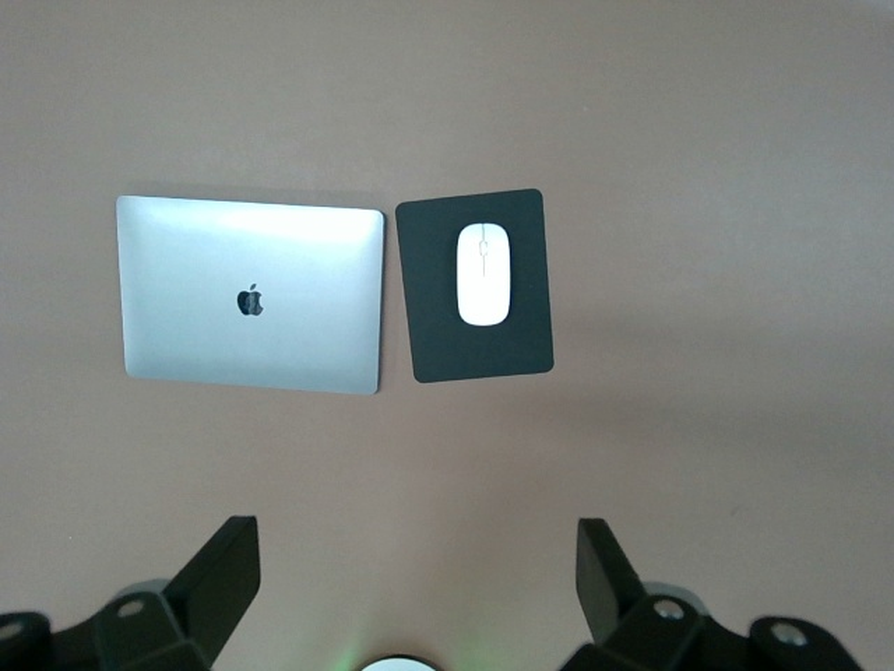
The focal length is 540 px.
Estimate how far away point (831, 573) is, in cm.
67.1
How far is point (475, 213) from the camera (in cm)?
60.2
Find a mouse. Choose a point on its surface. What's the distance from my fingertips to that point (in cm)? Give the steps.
Where the fingertips would meet: at (417, 546), depth ≈ 16.4 cm
Mouse: at (482, 245), depth ≈ 59.1 cm
Ahead = object depth - fingertip depth = 59.1 - 16.4 = 42.7 cm
Right of the fingertips ≈ 4.4 cm
Down from the fingertips ≈ -16.7 cm
Total distance = √(ahead² + right² + down²) = √(42.7² + 4.4² + (-16.7)²) = 46.1 cm
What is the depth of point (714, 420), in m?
0.639
